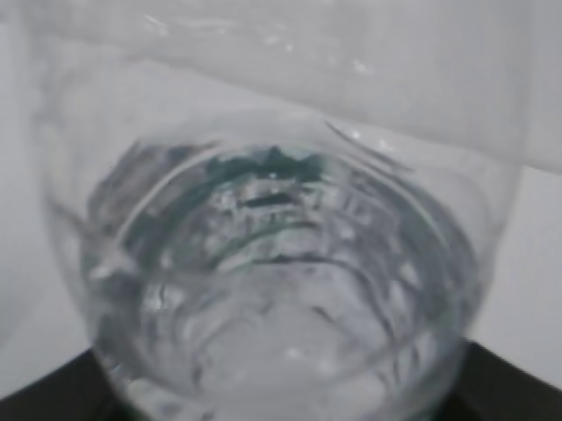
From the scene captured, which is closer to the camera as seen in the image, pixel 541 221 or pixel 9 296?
pixel 9 296

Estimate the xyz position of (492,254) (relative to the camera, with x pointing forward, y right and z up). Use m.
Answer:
(0.362, 0.175, -0.050)

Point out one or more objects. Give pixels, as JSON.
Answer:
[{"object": "water", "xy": [281, 262]}]

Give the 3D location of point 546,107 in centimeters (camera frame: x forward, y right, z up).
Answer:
(47.9, 29.0, 9.6)

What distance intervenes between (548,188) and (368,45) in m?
0.249

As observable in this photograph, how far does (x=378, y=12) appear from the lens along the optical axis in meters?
0.431

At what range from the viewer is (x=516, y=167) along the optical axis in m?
0.484

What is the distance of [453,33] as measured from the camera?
441 millimetres

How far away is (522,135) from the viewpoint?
50.1cm

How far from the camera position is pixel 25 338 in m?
0.243

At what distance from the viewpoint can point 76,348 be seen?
24.4 centimetres

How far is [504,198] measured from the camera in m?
0.427

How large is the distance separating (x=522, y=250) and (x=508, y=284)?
52 mm

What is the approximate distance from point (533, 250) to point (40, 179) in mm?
416

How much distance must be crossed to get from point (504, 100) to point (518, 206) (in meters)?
0.123

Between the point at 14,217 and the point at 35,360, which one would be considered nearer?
the point at 35,360

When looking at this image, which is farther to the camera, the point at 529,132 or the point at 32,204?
the point at 529,132

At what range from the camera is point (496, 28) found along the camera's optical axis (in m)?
0.434
